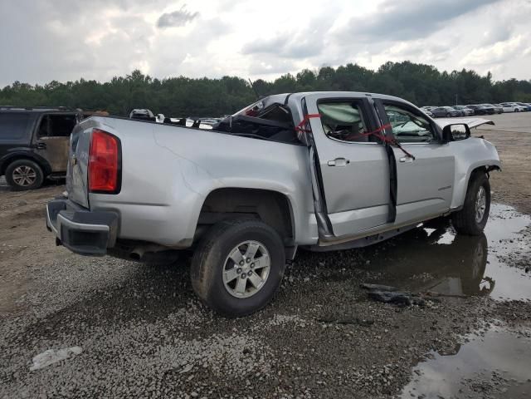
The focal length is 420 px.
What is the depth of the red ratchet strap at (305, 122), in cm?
364.8
